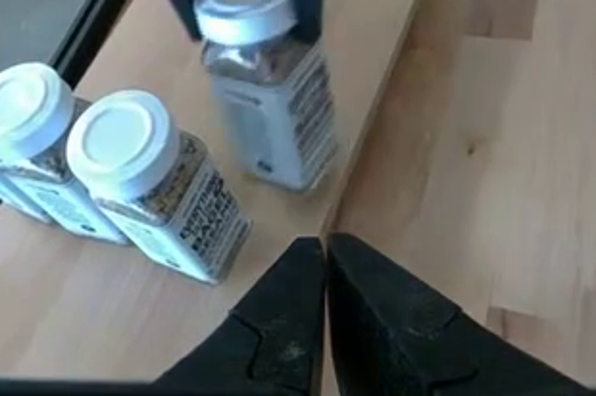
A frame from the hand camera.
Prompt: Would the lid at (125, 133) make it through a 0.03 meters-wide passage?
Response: No

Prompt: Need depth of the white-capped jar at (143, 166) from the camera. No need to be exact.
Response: 0.24 meters

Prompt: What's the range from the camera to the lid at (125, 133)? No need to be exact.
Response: 0.24 meters

